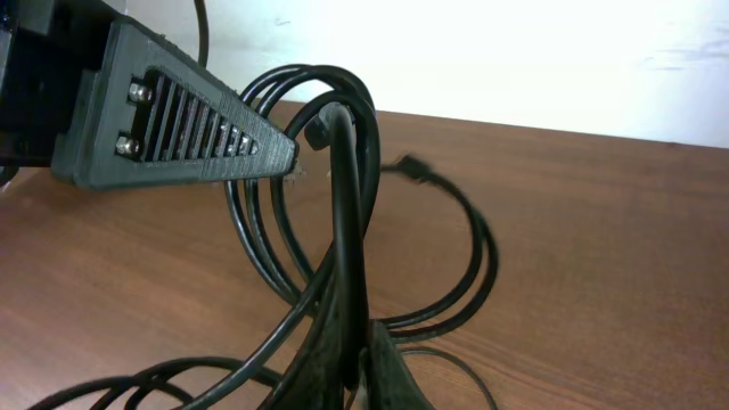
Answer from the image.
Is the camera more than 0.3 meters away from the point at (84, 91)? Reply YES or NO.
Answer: NO
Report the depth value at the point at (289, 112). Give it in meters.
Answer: 0.81 meters
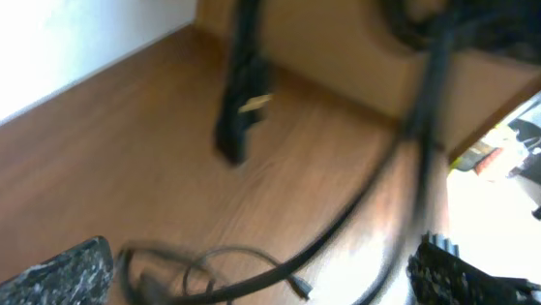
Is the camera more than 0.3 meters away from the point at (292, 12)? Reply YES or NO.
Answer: YES
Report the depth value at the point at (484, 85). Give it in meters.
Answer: 0.71 meters
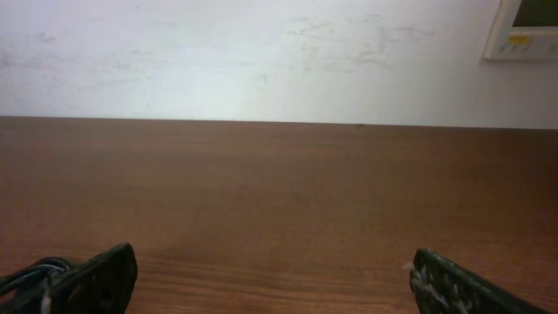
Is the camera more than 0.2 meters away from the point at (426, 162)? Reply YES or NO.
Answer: YES
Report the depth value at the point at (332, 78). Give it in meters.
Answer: 0.58 meters
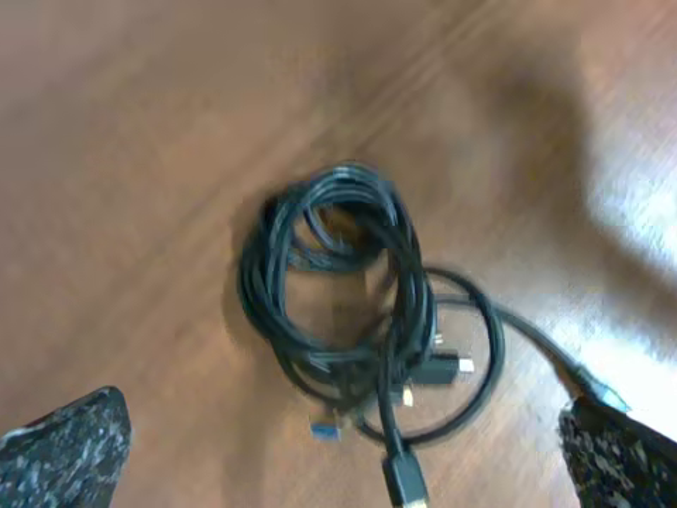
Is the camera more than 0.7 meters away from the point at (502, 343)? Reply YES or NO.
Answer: NO
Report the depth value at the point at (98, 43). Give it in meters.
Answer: 0.29 meters
